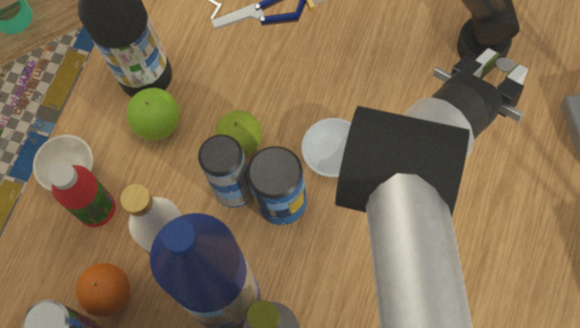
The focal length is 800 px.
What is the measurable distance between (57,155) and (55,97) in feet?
3.112

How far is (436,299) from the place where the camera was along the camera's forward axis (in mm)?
635

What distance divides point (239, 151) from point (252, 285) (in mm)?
156

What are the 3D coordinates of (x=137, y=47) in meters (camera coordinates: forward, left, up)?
(0.989, 0.188, 0.143)

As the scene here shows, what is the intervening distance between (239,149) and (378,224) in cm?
28.5

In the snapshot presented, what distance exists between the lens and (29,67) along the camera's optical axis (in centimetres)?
201.8

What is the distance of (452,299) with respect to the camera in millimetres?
641

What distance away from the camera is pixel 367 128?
718 mm

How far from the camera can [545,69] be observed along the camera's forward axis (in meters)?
1.092

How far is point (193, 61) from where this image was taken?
1.130 metres

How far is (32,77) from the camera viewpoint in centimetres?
200.8

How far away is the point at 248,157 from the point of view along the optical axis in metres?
1.076

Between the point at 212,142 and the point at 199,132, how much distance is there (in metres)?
0.156

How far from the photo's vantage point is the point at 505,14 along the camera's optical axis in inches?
39.11

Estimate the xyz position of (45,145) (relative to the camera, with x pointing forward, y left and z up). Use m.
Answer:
(1.073, 0.327, 0.025)

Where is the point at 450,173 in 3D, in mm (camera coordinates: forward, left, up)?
(698, -140, -8)

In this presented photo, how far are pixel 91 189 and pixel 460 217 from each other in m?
0.466
